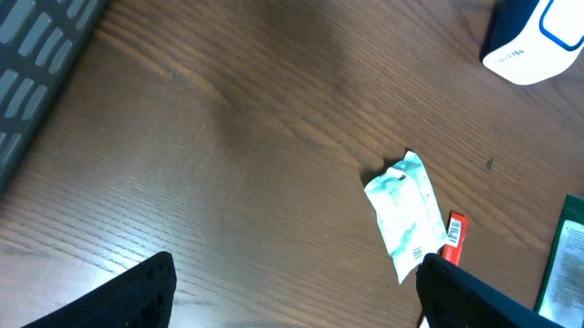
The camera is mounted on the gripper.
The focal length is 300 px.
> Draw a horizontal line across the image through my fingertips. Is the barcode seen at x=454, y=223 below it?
no
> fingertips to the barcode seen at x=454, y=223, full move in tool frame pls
20.7 cm right, 16.2 cm down, 23.6 cm forward
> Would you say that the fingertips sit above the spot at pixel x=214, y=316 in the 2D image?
yes
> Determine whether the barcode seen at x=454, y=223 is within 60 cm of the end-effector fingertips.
yes
